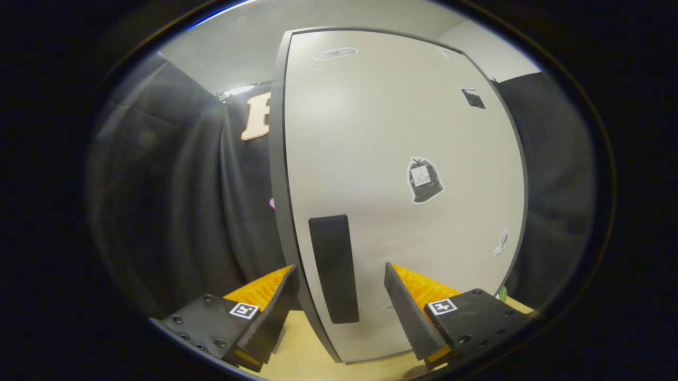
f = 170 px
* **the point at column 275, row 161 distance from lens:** 154 mm
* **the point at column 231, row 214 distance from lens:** 653 mm
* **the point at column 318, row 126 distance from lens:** 152 mm
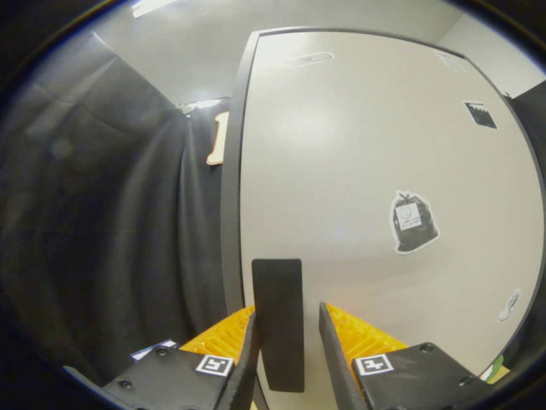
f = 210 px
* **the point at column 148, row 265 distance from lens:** 631 mm
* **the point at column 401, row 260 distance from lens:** 135 mm
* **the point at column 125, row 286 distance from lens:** 521 mm
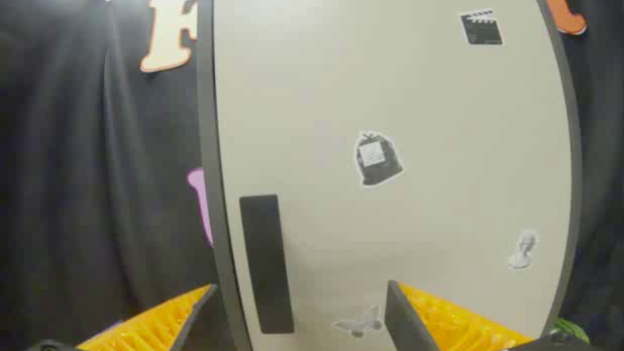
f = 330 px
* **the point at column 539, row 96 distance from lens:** 263 mm
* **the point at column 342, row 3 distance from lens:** 255 mm
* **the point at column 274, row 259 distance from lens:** 274 mm
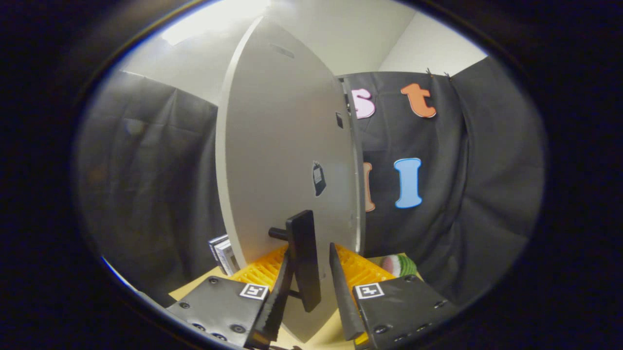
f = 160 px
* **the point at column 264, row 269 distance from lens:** 95 mm
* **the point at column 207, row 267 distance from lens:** 743 mm
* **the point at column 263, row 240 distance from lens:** 125 mm
